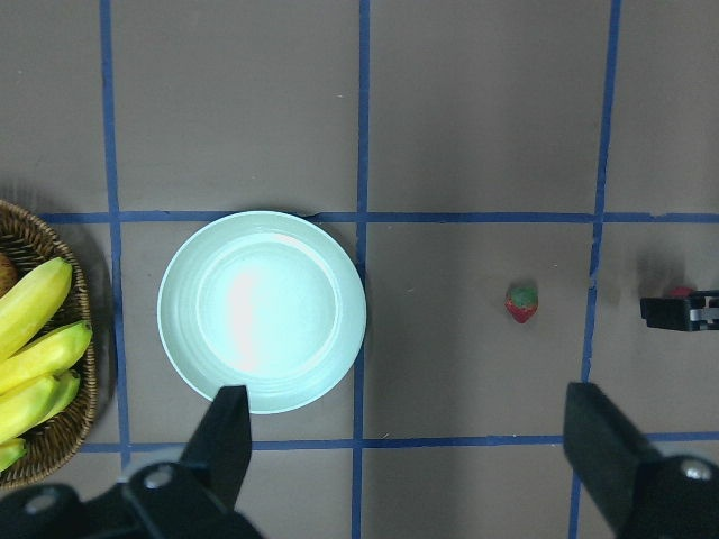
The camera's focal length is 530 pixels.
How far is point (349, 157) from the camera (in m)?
0.51
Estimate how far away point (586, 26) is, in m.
0.50
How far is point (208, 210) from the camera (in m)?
0.51
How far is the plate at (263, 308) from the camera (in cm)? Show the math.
Physical size ~ 19.5 cm
Opposite edges: (163, 279), (360, 341)
Size in pixels = sqrt((360 - 163)**2 + (341 - 279)**2) = 207 px
Depth = focal length * physical size / size in pixels = 530 * 19.5 / 207 = 49.9 cm
